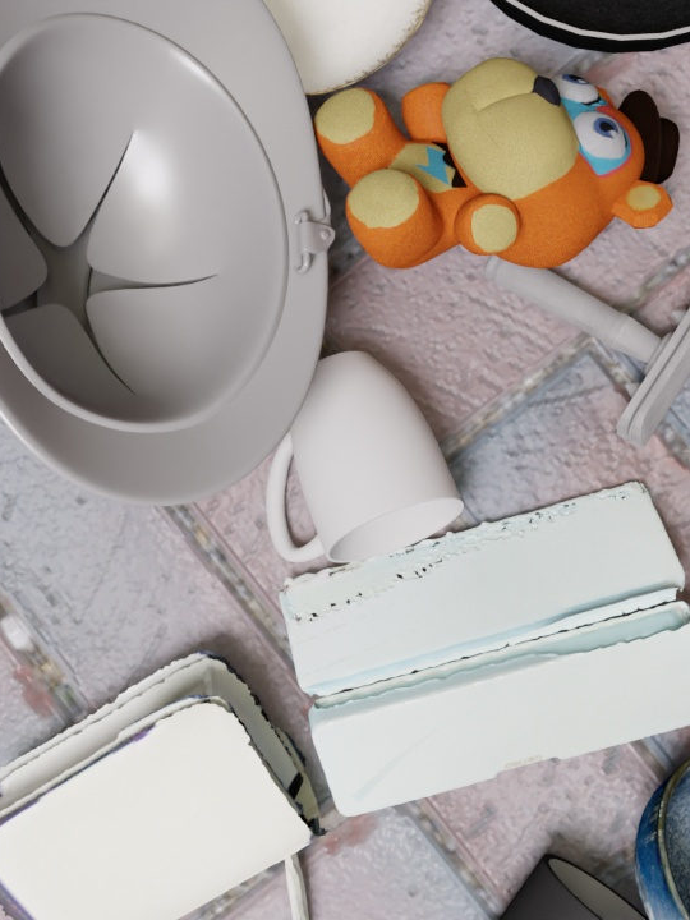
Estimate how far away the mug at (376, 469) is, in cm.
59.0
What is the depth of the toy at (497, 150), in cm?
56.3
